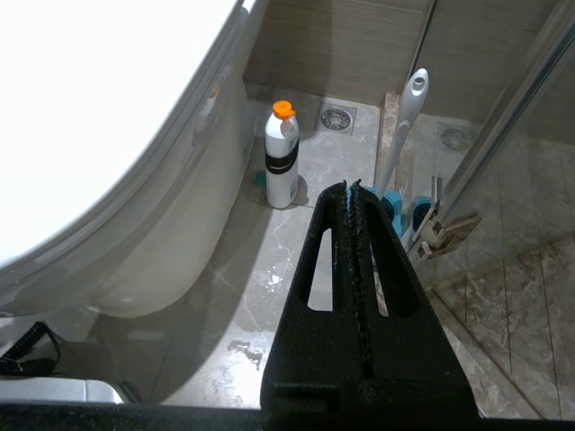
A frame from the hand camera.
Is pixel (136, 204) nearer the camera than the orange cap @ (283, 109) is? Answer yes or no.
Yes
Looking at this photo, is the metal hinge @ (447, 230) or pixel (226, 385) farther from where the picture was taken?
Pixel (226, 385)
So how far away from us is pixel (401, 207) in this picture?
598 mm
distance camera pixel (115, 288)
565 mm
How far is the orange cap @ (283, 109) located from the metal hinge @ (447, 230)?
306 mm
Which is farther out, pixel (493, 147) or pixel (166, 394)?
Pixel (166, 394)
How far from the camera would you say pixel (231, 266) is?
738 mm
